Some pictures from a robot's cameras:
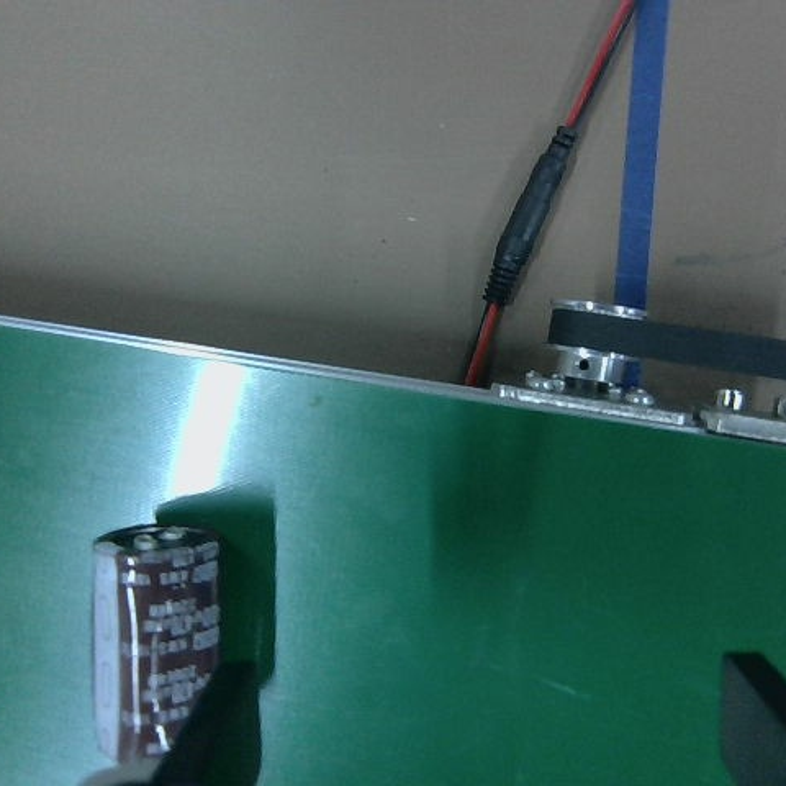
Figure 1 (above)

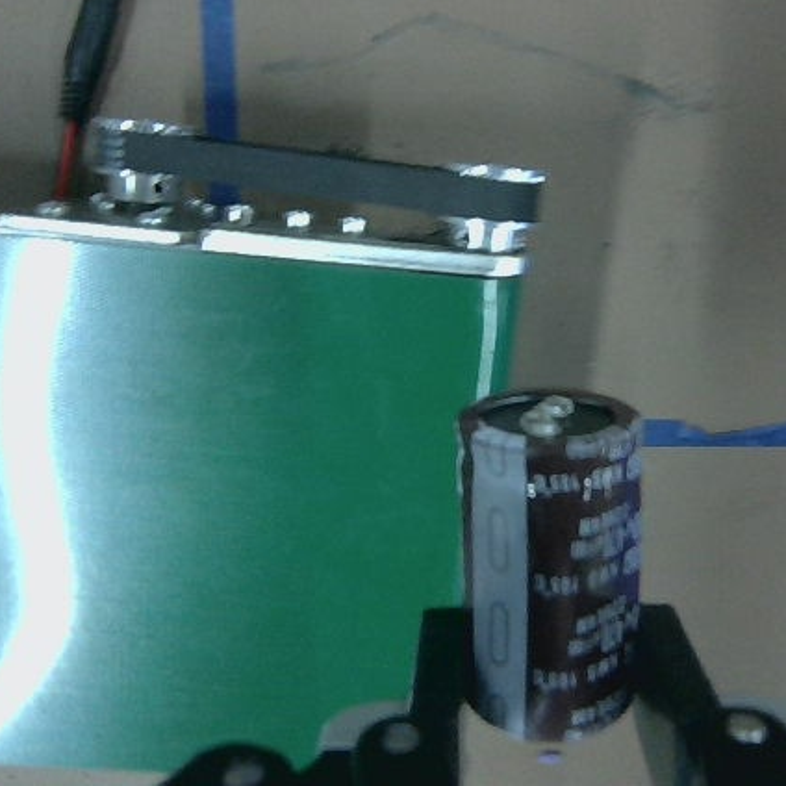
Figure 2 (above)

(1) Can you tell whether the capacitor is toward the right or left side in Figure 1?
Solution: left
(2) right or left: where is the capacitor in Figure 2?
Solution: right
